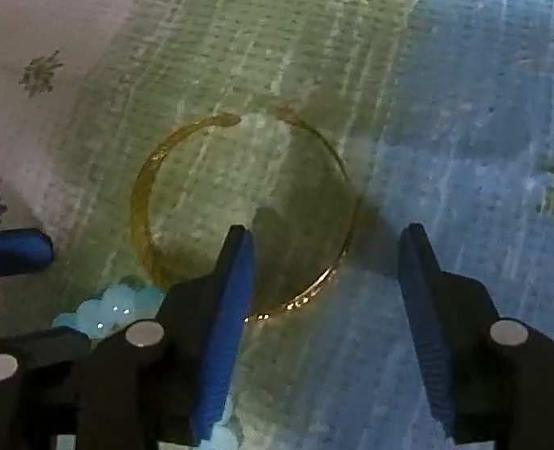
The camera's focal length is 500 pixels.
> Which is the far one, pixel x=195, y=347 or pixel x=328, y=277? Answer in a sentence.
Pixel x=328, y=277 is further away.
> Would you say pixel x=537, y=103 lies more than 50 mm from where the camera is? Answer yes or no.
yes
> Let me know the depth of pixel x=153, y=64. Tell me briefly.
161 mm from the camera.
